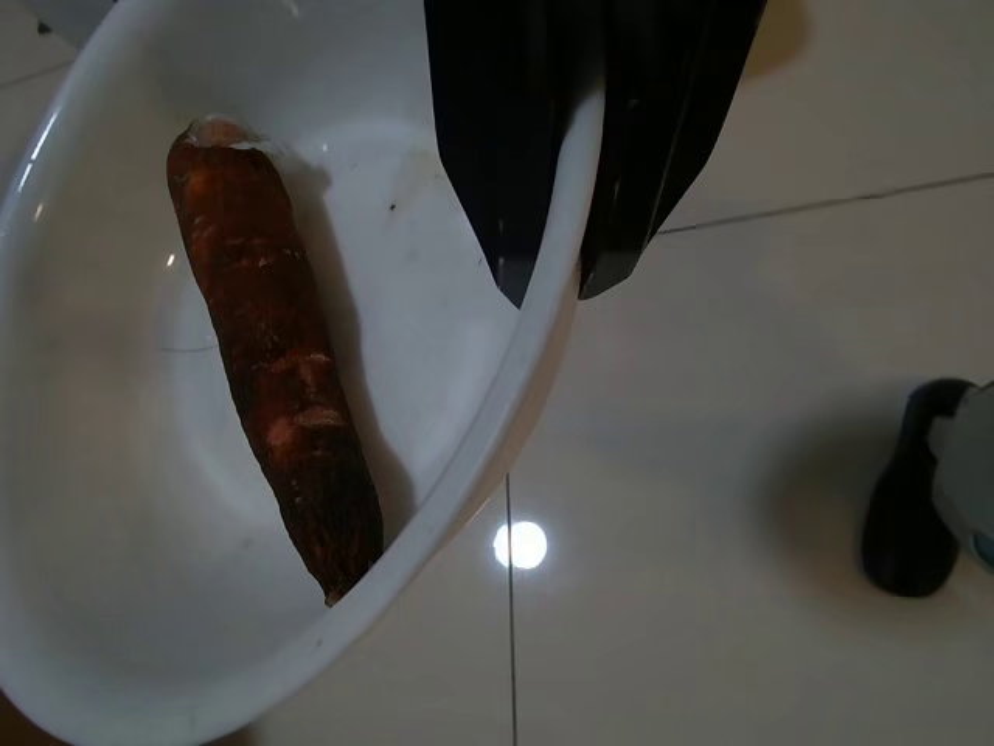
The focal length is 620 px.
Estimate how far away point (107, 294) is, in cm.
16.8
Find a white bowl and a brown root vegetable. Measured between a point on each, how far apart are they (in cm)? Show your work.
White bowl: at (139, 622), depth ≈ 12.7 cm
Brown root vegetable: at (280, 373), depth ≈ 11.7 cm
Difference across the image ≈ 6.1 cm
Depth difference = 12.7 - 11.7 = 1.0 cm
Straight-line distance = √(difference across the image² + depth difference²) = √(6.1² + 1.0²) = 6.2 cm
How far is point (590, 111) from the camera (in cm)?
6.5
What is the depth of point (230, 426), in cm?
15.3
